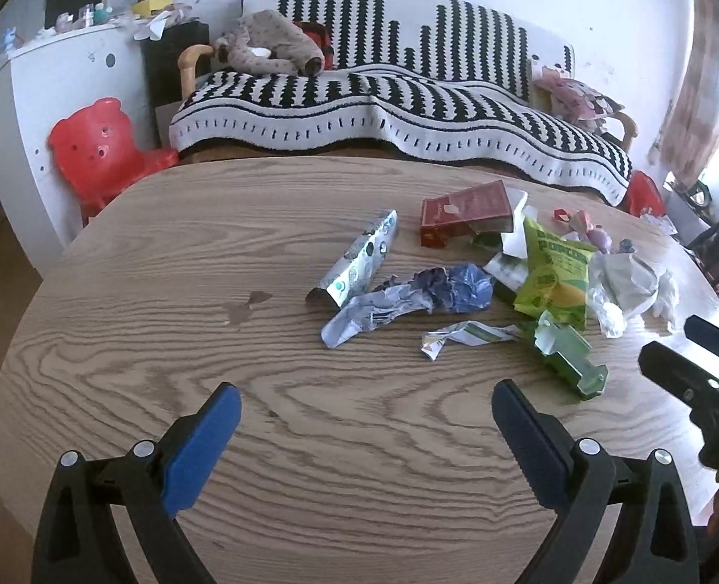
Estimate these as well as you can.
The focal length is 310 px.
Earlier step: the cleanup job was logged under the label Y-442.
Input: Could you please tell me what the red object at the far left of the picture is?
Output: A small red chair
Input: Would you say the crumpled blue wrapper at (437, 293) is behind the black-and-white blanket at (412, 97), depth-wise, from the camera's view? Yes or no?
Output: No
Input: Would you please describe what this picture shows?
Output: A robot gripper faces a table scattered with crumpled wrappers and small packages, with a blanket-covered sofa and a red chair behind it.
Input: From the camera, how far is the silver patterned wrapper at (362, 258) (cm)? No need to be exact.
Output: About 23 cm
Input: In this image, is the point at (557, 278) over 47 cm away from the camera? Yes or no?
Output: No
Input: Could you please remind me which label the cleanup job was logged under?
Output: Y-442
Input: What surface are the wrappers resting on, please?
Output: They are resting on a table with a wood-grain top.
